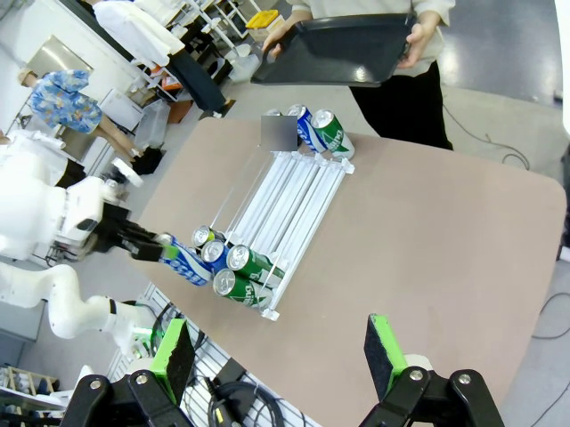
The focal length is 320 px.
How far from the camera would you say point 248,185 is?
871 mm

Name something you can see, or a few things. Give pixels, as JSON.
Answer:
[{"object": "black tray", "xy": [334, 49]}]

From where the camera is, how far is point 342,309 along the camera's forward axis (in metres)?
0.592

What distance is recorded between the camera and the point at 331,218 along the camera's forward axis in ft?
2.261

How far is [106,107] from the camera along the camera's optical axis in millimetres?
2974

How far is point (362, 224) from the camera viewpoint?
0.645 meters

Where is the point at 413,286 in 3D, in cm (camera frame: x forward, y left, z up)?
(53.9, -22.9, -11.6)

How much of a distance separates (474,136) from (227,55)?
2478 mm

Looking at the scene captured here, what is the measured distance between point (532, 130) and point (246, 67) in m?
2.393

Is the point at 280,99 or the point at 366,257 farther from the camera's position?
the point at 280,99

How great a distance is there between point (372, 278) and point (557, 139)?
1507 millimetres

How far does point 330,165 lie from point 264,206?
193 millimetres

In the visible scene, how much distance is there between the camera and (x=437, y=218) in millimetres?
565

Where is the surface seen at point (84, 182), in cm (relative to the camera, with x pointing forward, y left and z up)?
(39.5, 28.4, 5.5)

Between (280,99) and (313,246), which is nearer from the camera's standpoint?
(313,246)

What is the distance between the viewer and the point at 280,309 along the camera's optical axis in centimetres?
66.0

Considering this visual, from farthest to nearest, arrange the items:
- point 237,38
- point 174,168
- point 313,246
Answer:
point 237,38, point 174,168, point 313,246

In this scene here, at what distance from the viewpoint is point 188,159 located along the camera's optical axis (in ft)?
3.609
